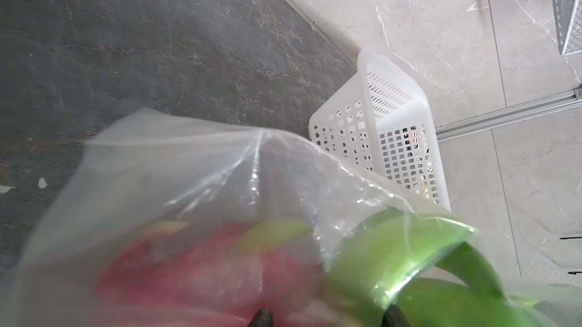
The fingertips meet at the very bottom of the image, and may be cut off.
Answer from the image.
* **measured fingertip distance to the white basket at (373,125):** 17.9cm.
